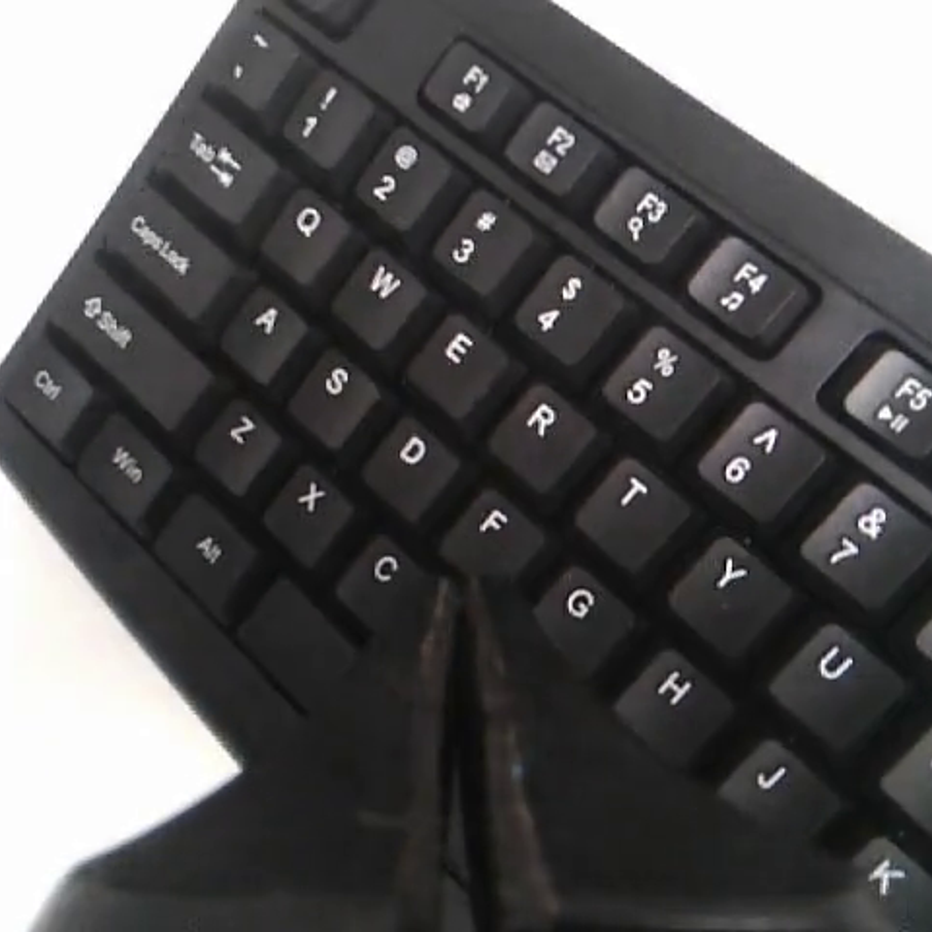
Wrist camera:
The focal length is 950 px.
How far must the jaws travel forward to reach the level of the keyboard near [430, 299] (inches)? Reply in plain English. Measured along the approach axis, the fingertips are short of the keyboard near [430, 299] by 2.5 inches.
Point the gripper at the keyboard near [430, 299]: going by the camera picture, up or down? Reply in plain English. To be aimed dead at the keyboard near [430, 299], I should move in my camera view up.
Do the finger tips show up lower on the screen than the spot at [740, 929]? No.
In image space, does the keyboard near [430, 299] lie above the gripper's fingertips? Yes.
